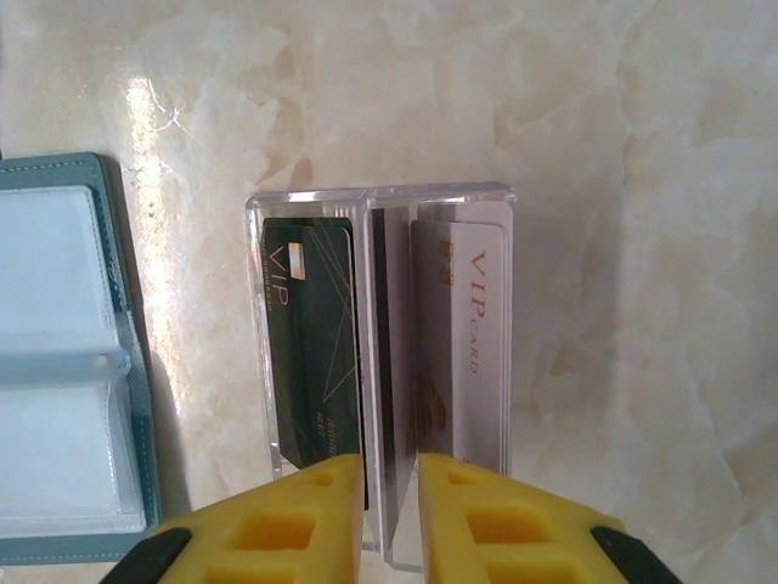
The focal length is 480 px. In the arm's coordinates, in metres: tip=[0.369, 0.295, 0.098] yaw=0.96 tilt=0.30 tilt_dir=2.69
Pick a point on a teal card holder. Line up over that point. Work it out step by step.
Teal card holder: pixel (79, 492)
Where the gripper would land: (398, 399)
Gap right in the picture ≈ -0.118 m
Gap up in the picture ≈ -0.048 m
Picture right, in the arm's axes = (cos(yaw), sin(yaw)) = (cos(0.96), sin(0.96)) = (0.574, 0.819)
Picture up, in the arm's axes = (-sin(yaw), cos(yaw)) = (-0.819, 0.574)
Move = gap right × picture right + gap up × picture up = -0.118 × (0.574, 0.819) + (-0.048) × (-0.819, 0.574) = (-0.028, -0.124) m
New position = tip + move = (0.369, 0.295) + (-0.028, -0.124) = (0.341, 0.171) m
Distance to move = √((-0.028)² + (-0.124)²) = 0.127 m
Already lined up (within 0.02 m)? 0.127 ≥ 0.02, so no
